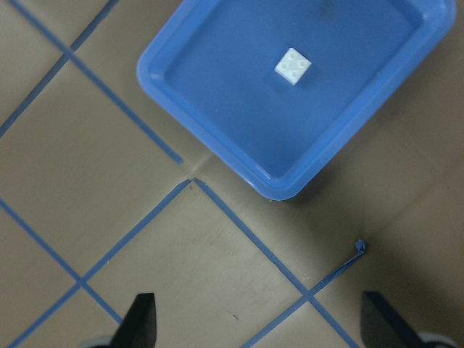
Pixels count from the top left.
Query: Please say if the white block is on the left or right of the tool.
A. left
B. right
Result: B
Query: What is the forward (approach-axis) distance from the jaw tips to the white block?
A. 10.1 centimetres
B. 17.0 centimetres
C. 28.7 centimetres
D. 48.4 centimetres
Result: C
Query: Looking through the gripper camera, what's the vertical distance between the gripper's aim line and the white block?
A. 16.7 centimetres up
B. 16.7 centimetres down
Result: A
